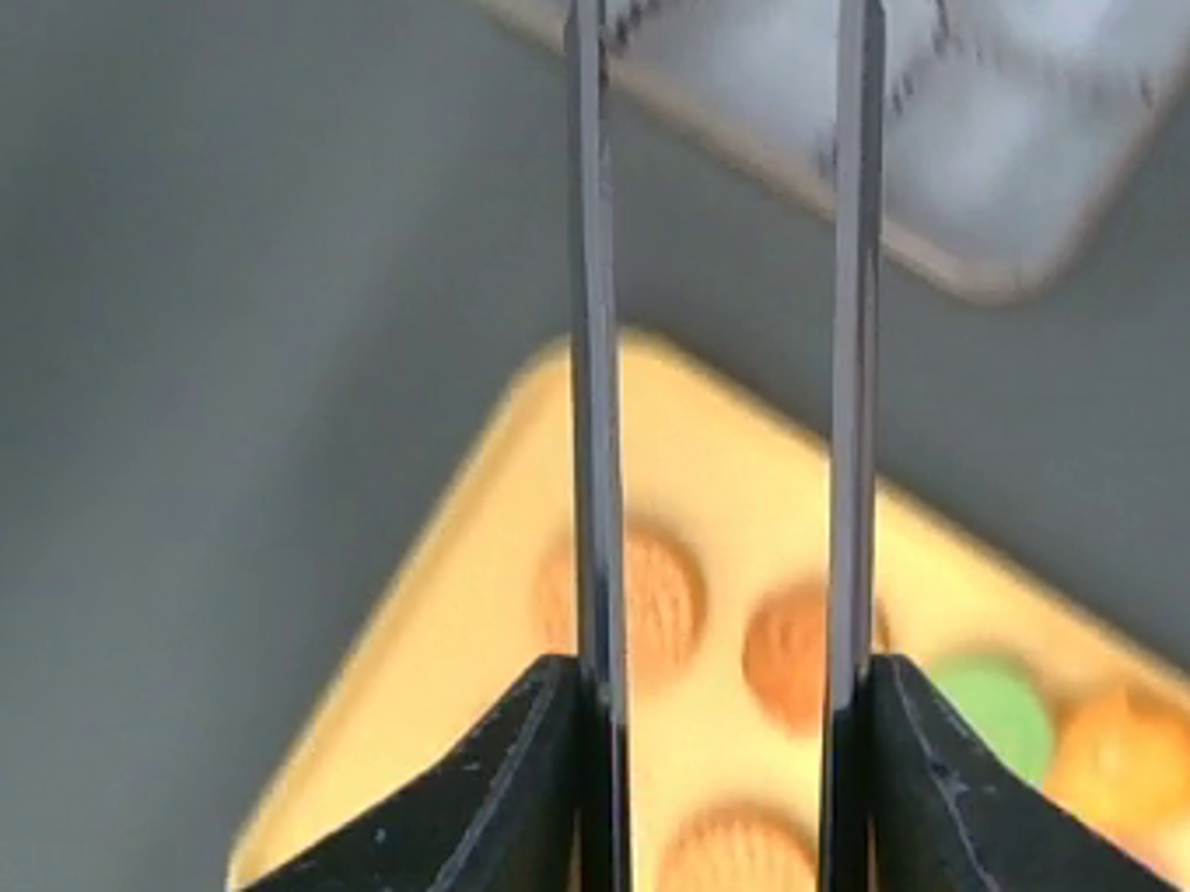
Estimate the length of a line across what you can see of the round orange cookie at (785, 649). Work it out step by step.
Physical span ≈ 3.7 cm
Edges: (785, 589), (785, 725)
Span in the image = 725 - 589 = 136 px
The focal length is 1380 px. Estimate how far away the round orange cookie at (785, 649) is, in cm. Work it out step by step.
Distance = focal length · physical span / span in the image = 1380 · 3.7 / 136 = 37.5 cm
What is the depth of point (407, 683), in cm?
39.6
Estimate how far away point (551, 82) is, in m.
0.383
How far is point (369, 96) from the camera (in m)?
0.389
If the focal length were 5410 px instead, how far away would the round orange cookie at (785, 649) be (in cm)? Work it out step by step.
Distance = focal length · physical span / span in the image = 5410 · 3.7 / 136 = 147.2 cm
